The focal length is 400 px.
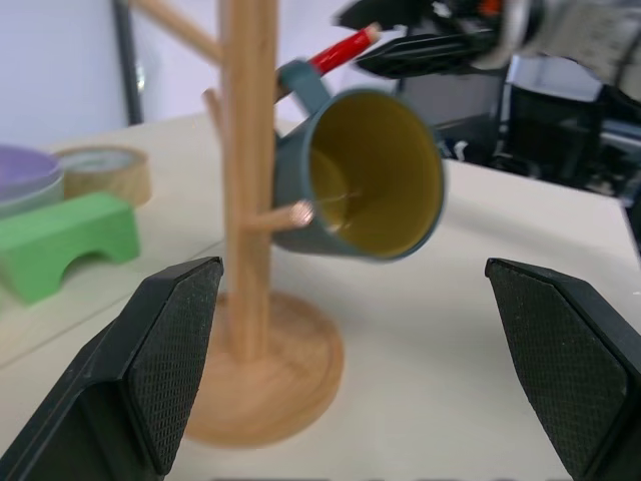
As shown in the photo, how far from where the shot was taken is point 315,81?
0.180 metres

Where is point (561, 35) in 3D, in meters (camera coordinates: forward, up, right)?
(0.281, 0.148, 0.174)

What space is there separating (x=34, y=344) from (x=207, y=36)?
0.241 metres

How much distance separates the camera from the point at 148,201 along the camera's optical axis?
466 millimetres

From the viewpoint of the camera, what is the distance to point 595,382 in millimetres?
62

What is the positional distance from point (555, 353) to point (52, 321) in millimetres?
325

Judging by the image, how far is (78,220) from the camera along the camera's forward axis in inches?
12.10

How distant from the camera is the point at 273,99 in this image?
0.576 feet

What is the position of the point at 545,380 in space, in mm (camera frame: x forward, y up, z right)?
(74, -27, 43)

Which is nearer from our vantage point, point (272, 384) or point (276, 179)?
point (276, 179)

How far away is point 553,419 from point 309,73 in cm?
16.1

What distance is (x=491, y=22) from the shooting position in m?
0.261

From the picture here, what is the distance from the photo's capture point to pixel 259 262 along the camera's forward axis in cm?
21.4

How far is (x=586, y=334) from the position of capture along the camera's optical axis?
0.213 feet

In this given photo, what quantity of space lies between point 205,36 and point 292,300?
199 millimetres

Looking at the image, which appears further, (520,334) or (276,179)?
(276,179)

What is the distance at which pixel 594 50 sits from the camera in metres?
0.279

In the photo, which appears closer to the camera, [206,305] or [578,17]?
[206,305]

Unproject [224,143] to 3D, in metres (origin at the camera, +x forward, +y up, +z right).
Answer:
(0.179, 0.044, -0.043)

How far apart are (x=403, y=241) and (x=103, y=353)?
0.174 m

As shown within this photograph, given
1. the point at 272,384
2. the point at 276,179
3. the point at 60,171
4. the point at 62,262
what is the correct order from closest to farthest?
the point at 276,179, the point at 272,384, the point at 62,262, the point at 60,171

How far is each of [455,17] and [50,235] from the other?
329 mm

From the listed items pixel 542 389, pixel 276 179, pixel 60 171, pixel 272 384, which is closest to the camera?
pixel 542 389
